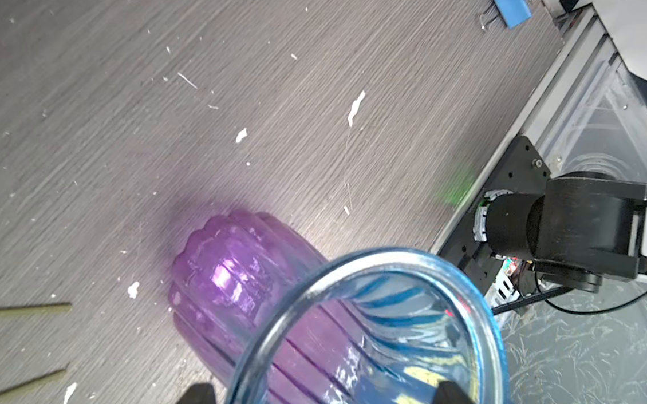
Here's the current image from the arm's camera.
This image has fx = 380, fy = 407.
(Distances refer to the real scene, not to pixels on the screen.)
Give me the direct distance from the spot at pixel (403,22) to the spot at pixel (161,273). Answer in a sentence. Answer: As the crow flies, the spot at pixel (403,22) to the spot at pixel (161,273) is 316 millimetres.
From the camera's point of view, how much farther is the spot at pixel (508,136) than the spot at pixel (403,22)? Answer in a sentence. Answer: Along the optical axis, the spot at pixel (508,136) is offset behind the spot at pixel (403,22) by 65 millimetres.
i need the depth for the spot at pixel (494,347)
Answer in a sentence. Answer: The image puts the spot at pixel (494,347) at a depth of 133 millimetres.
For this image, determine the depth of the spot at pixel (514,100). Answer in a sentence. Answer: In camera coordinates, the spot at pixel (514,100) has a depth of 455 millimetres.
